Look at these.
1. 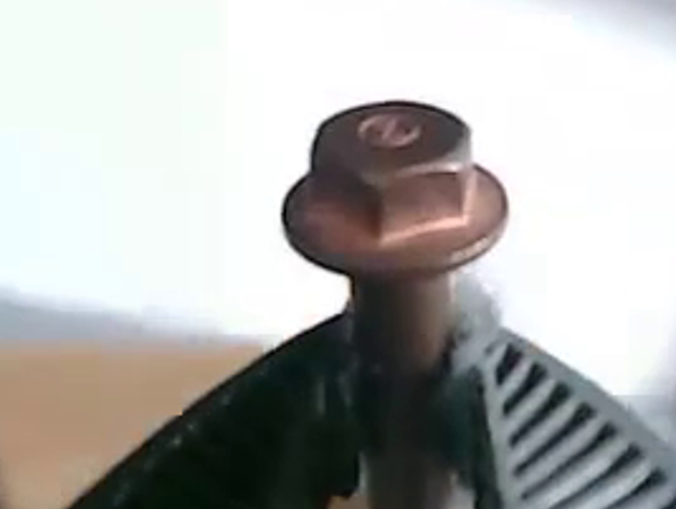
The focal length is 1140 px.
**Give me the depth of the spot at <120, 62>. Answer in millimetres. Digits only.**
491

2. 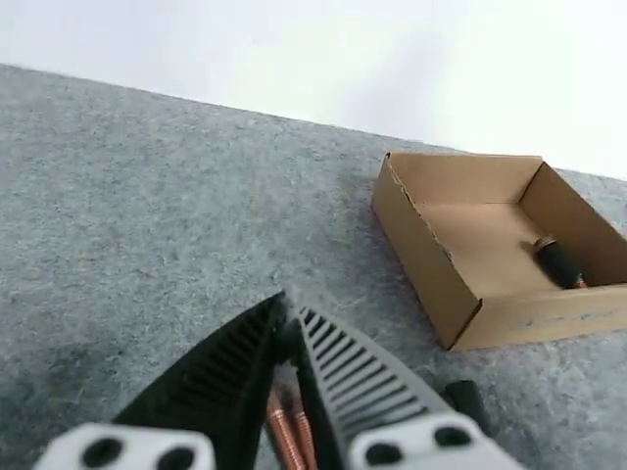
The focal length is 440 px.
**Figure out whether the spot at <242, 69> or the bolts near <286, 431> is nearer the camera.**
bolts near <286, 431>

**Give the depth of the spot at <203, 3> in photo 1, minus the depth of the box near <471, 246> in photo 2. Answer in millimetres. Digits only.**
136

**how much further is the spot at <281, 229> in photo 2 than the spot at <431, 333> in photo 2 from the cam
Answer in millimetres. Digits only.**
50

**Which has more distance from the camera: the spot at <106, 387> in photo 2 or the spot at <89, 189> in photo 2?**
spot at <89, 189> in photo 2

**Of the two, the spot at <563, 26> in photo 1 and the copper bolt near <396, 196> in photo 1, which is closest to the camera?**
copper bolt near <396, 196> in photo 1

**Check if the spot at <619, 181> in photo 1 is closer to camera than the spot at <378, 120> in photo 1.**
no

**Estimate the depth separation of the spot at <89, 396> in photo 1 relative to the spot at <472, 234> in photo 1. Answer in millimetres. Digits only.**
322

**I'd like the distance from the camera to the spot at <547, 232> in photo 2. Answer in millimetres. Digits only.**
381

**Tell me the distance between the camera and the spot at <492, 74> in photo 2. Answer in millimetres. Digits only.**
424

